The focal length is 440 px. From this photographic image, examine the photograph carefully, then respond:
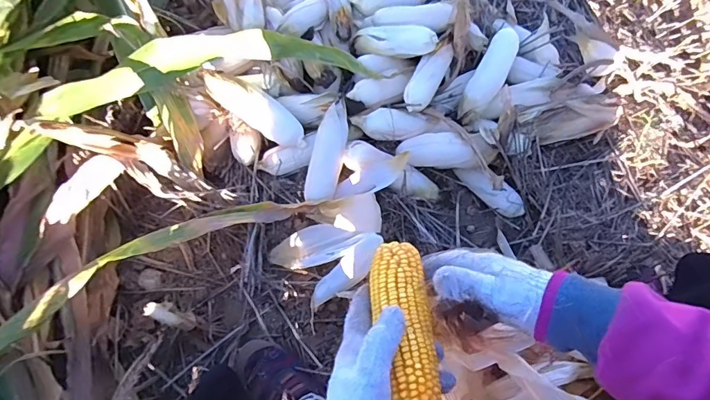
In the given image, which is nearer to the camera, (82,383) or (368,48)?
(82,383)

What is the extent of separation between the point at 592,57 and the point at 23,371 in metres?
1.15

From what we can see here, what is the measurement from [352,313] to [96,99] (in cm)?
66.7

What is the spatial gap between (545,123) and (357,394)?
28.02 inches

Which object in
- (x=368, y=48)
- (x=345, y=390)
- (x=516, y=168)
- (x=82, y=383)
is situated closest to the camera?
(x=345, y=390)

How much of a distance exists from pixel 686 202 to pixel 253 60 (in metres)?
0.90

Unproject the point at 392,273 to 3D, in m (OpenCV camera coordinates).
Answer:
(0.038, 0.071, 0.430)

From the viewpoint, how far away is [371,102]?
0.89 meters

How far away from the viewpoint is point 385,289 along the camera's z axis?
42.2 cm

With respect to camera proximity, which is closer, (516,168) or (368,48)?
(516,168)

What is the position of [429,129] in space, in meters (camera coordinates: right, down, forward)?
(0.151, -0.139, 0.864)

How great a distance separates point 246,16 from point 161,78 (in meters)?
0.22

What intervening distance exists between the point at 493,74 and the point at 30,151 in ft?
2.85

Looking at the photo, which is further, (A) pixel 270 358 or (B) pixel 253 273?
(B) pixel 253 273

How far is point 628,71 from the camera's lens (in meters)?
0.90

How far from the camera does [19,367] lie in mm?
715

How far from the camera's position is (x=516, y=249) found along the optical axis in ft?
2.63

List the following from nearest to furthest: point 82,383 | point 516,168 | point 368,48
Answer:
point 82,383, point 516,168, point 368,48

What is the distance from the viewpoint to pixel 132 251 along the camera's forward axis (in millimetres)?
752

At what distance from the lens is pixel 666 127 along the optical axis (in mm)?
866

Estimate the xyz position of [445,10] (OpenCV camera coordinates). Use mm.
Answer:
(199, -410, 935)

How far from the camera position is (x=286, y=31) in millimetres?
921

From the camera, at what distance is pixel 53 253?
2.667 ft
